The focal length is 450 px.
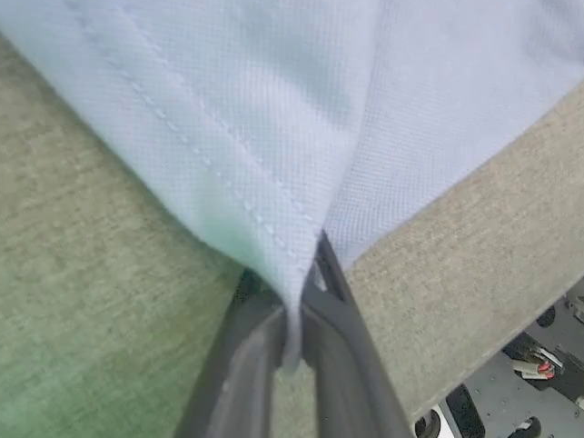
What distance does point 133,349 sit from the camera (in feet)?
0.292

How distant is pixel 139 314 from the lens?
8.8 centimetres

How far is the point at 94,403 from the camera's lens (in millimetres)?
88

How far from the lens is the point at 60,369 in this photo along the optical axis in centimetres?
8.4

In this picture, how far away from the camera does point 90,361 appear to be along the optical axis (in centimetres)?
8.6

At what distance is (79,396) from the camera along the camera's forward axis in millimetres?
86

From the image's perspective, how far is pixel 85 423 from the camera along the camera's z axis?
8.8 centimetres
